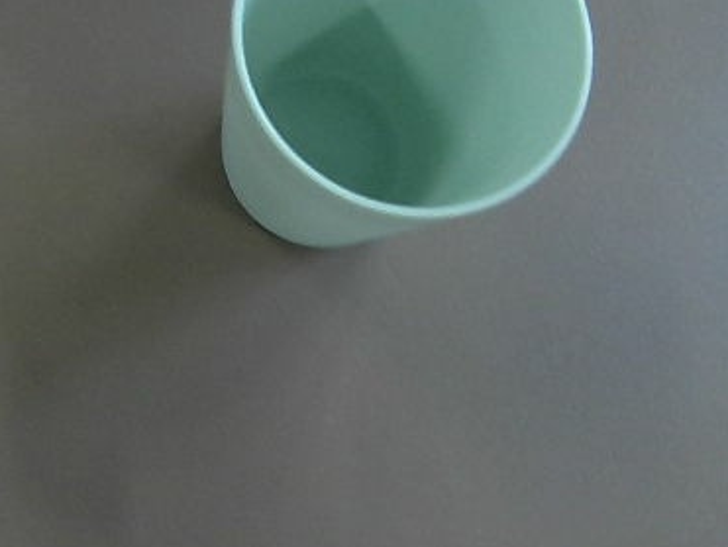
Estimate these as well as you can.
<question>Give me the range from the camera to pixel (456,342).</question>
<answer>The distance from the camera to pixel (456,342) is 27 cm.</answer>
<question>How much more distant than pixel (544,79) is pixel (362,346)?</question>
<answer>Compared with pixel (544,79), pixel (362,346) is farther from the lens by 6 cm.</answer>
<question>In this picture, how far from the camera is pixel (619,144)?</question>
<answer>The estimated depth of pixel (619,144) from the camera is 30 cm.</answer>
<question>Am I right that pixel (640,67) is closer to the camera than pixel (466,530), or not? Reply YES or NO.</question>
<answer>NO</answer>
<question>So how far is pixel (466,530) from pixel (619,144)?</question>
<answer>From pixel (466,530) to pixel (619,144) it is 13 cm.</answer>
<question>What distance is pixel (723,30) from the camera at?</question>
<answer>Measured from the camera, pixel (723,30) is 32 cm away.</answer>
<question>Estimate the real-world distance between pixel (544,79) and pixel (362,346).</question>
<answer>A string stretched from pixel (544,79) to pixel (362,346) would measure 10 cm.</answer>
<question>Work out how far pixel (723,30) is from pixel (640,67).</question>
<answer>As the crow flies, pixel (723,30) to pixel (640,67) is 4 cm.</answer>
